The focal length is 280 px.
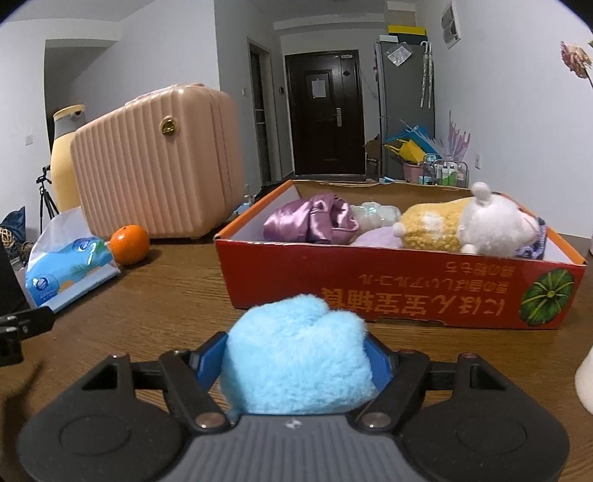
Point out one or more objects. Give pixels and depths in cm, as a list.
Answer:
- red box [408,289]: 19.6 cm
- purple satin cloth [313,221]: 24.4 cm
- yellow-and-white stuffed animal [465,228]: 17.9 cm
- blue plush [294,361]: 10.9 cm

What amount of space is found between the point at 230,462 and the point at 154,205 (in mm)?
417

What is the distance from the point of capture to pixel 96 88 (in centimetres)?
248.3

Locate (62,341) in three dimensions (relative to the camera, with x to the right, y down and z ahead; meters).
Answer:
(-0.253, 0.099, 0.211)

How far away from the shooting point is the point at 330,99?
4151 millimetres

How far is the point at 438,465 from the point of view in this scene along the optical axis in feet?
0.11

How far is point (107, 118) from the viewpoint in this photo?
1.129ft

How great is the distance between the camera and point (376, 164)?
3960 mm

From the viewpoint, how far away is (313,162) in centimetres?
468.5

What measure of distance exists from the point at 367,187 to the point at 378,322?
0.754 ft

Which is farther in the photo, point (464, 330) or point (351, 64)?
point (351, 64)

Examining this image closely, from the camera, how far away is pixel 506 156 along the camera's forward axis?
3.400 ft

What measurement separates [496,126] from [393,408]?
1.59 meters

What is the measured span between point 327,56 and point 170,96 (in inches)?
178.25

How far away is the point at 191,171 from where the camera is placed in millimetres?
358

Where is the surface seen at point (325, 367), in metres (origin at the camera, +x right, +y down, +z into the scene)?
(0.012, 0.051, 0.107)

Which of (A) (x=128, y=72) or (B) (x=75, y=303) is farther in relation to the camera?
(A) (x=128, y=72)

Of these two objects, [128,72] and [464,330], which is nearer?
[464,330]
